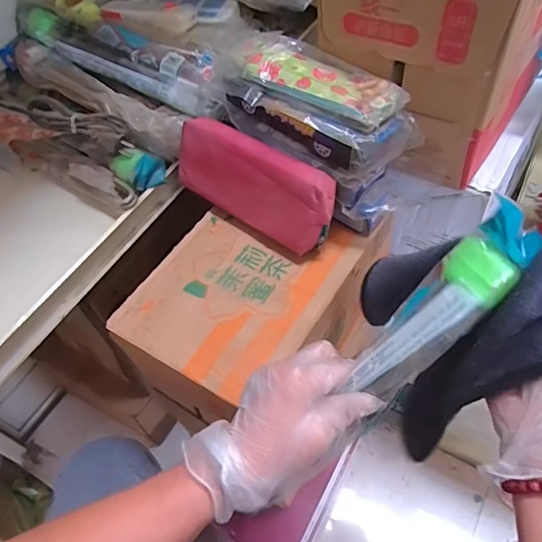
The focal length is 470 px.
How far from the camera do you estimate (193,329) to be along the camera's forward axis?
0.477 m

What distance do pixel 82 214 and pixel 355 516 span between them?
2.829ft

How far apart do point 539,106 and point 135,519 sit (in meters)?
0.663

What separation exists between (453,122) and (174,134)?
30.4 centimetres

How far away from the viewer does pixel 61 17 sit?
0.627m

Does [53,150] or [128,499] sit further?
[53,150]

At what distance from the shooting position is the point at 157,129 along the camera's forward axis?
54.2 centimetres

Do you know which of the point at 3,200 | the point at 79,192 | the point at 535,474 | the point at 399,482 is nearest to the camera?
the point at 535,474

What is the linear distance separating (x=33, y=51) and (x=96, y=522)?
2.010 ft

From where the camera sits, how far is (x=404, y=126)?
1.529 ft

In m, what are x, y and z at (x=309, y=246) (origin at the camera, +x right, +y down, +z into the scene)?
(0.039, -0.026, 0.488)

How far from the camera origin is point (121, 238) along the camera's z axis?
0.567 m

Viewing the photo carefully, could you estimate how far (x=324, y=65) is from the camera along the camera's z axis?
1.587ft

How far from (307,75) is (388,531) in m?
0.948

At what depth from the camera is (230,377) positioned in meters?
0.441

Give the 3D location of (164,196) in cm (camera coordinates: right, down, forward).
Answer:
(-13.7, -9.6, 60.5)

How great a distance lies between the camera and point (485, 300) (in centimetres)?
31.0

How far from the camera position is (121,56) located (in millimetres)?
630

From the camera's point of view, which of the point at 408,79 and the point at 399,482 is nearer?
the point at 408,79

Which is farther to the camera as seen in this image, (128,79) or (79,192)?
(128,79)

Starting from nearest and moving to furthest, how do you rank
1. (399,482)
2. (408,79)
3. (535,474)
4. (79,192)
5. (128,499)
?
1. (535,474)
2. (128,499)
3. (408,79)
4. (79,192)
5. (399,482)

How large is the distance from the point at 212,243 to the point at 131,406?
47.8 cm

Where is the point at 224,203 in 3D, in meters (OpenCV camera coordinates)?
(-0.054, -0.078, 0.547)
